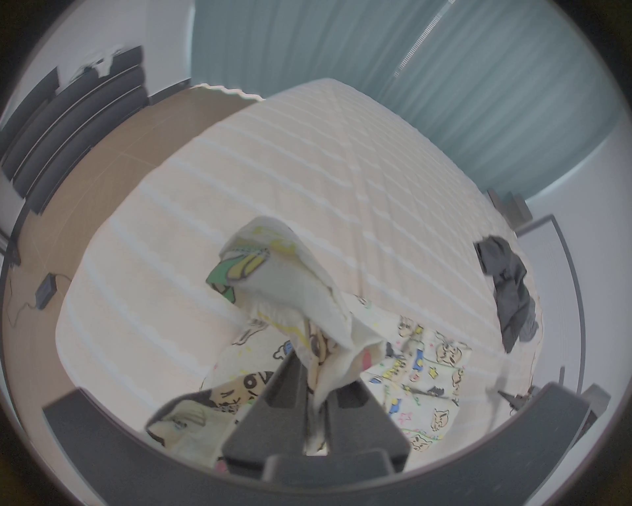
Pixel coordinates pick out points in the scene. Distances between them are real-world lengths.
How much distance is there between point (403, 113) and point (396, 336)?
55.26 inches

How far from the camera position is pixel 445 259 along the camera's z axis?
1.259 ft

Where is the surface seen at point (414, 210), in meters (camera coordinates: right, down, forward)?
(0.264, -0.113, 0.407)

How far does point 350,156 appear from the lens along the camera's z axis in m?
0.393

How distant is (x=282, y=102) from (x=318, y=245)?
512mm

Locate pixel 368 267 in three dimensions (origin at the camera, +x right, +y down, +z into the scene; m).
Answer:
(0.090, 0.025, 0.285)

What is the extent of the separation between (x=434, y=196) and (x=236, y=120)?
25.46 inches

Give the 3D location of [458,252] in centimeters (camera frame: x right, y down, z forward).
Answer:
(43.6, -0.2, 42.5)

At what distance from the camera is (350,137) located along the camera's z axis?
44.0cm

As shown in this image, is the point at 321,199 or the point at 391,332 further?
the point at 321,199

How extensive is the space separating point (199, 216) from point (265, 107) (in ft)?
1.329

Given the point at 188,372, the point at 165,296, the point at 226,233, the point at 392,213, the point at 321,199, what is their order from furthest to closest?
the point at 392,213 → the point at 321,199 → the point at 226,233 → the point at 165,296 → the point at 188,372

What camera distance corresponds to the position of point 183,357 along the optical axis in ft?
0.493

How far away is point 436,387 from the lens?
0.212m

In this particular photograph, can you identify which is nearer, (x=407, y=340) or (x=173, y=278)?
(x=173, y=278)

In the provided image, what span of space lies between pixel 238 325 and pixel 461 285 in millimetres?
534

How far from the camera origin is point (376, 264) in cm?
29.4

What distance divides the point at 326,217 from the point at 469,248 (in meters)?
0.557

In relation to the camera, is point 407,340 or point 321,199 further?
point 321,199

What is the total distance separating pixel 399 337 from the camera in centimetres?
23.8

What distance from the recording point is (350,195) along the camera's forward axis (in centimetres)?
33.5

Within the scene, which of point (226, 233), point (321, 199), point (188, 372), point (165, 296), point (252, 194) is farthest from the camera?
point (321, 199)

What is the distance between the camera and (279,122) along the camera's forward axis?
0.374 metres
